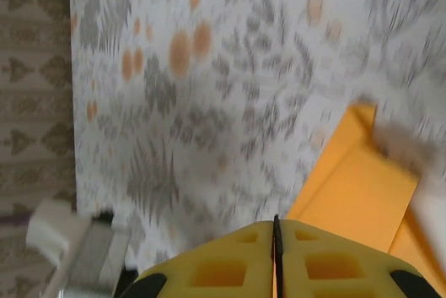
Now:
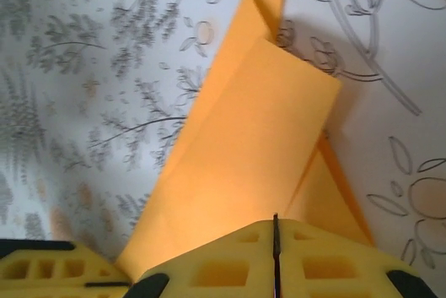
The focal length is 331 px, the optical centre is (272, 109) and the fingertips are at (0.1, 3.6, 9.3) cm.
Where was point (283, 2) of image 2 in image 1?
[375, 117]
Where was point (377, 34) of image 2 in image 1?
out of view
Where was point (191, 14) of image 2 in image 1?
[307, 124]
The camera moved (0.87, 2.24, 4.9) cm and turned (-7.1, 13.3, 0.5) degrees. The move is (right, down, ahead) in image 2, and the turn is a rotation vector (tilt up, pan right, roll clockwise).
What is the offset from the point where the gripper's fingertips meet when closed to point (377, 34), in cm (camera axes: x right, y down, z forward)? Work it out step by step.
Same point in image 1: out of view, so can't triangulate
Estimated depth: about 8.6 cm
Right of the camera = (x - centre x) * depth / focal length = (377 - 272) * 8.6 / 331 = 2.7 cm
Down from the camera = (y - centre y) * depth / focal length = (34 - 109) * 8.6 / 331 = -1.9 cm
Offset = (right, down, depth) - fingertips = (2.7, -1.9, 8.6) - (0.1, 3.6, 9.3) = (2.6, -5.5, -0.7) cm
Between the fingers? no
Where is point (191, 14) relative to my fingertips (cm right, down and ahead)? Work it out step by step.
Same point in image 1: (307, 124)
Lens distortion: small
Without the rotation = (307, 124) rotated by (7.1, -13.3, -0.5) degrees = (230, 83)
Disparity in y = 83 - 14 = 69 px
Pixels from centre = 83 - 109 = -26 px
Depth = (focal length * move down - pixels from centre * move ahead) / disparity = (331 * 2.24 - (-26) * 4.9) / 69 = (741.44 - (-127.4)) / 69 = 868.84 / 69 = 12.6 cm
Right of the camera = (x - centre x) * depth / focal length = (191 - 272) * 12.6 / 331 = -3.1 cm
Down from the camera = (y - centre y) * depth / focal length = (14 - 109) * 12.6 / 331 = -3.6 cm
Offset = (right, down, depth) - fingertips = (-3.1, -3.6, 12.6) - (0.1, 3.6, 9.3) = (-3.2, -7.2, 3.3) cm
Between the fingers? no
